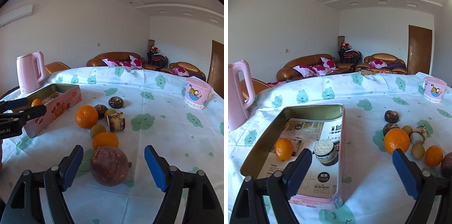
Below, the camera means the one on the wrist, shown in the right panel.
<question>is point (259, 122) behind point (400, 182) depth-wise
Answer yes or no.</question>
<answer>yes</answer>
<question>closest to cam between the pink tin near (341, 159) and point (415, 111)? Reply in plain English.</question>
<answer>The pink tin near (341, 159), I think.</answer>
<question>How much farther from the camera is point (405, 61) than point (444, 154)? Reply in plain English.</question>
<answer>316.9 centimeters farther.</answer>
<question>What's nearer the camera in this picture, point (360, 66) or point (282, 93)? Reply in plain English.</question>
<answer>Going with point (282, 93).</answer>
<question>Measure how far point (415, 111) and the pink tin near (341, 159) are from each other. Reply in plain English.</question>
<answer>It's about 27.1 centimeters.</answer>
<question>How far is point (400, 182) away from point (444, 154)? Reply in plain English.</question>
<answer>That's roughly 12.0 centimeters.</answer>
